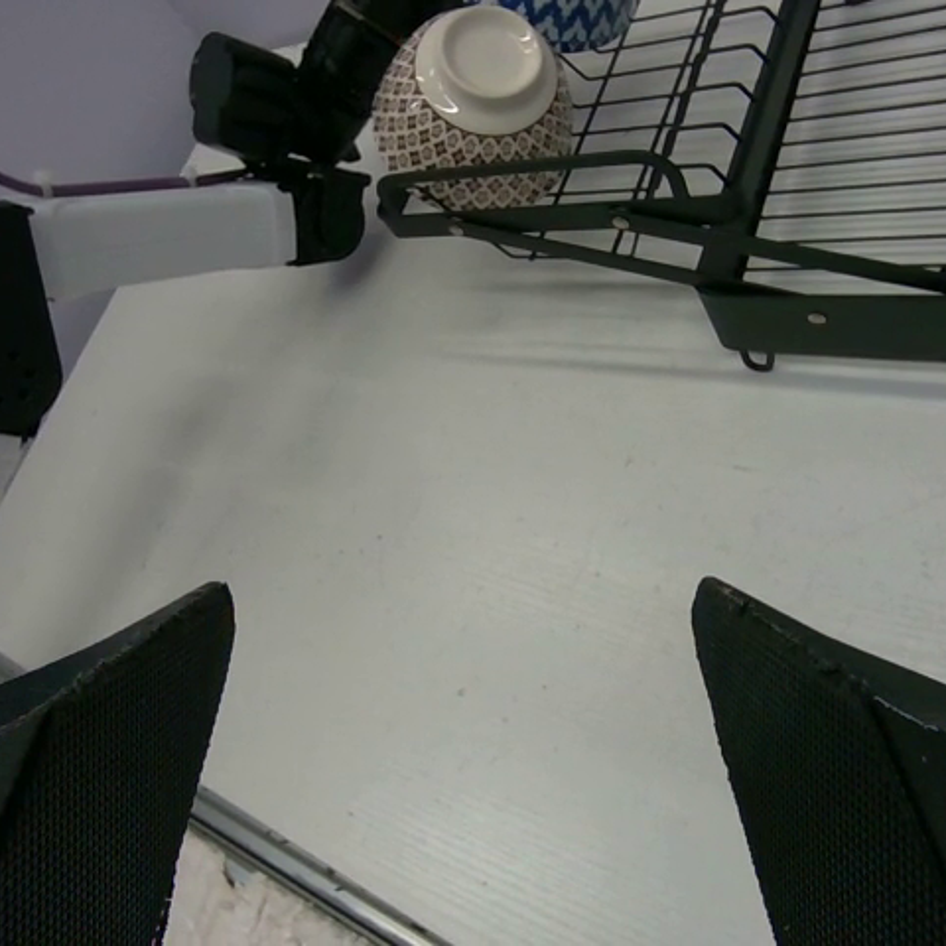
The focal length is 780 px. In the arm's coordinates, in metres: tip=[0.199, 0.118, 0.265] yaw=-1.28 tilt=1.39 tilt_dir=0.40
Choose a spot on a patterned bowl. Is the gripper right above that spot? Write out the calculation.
Patterned bowl: pixel (475, 93)
Going straight down, the gripper lands at: (753, 755)
Error right in the image: about -0.050 m
Error up in the image: about 0.295 m
Image right, in the arm's axes = (cos(yaw), sin(yaw)) = (cos(-1.28), sin(-1.28)) = (0.287, -0.958)
Image up, in the arm's axes = (-sin(yaw), cos(yaw)) = (0.958, 0.287)
Move = error right * image right + error up * image up = -0.050 * (0.287, -0.958) + 0.295 * (0.958, 0.287) = (0.268, 0.133) m
Target = tip + move = (0.199, 0.118) + (0.268, 0.133) = (0.467, 0.251) m
Length of the move = sqrt(0.268^2 + 0.133^2) = 0.299 m
Lined up (within 0.02 m)? 0.299 >= 0.02, so no
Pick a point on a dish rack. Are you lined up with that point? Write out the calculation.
Dish rack: pixel (830, 166)
Going straight down, the gripper lands at: (753, 755)
Error right in the image: about 0.098 m
Error up in the image: about 0.321 m
Image right, in the arm's axes = (cos(yaw), sin(yaw)) = (cos(-1.28), sin(-1.28)) = (0.287, -0.958)
Image up, in the arm's axes = (-sin(yaw), cos(yaw)) = (0.958, 0.287)
Move = error right * image right + error up * image up = 0.098 * (0.287, -0.958) + 0.321 * (0.958, 0.287) = (0.336, -0.002) m
Target = tip + move = (0.199, 0.118) + (0.336, -0.002) = (0.535, 0.116) m
Length of the move = sqrt(0.336^2 + (-0.002)^2) = 0.336 m
Lined up (within 0.02 m)? 0.336 >= 0.02, so no
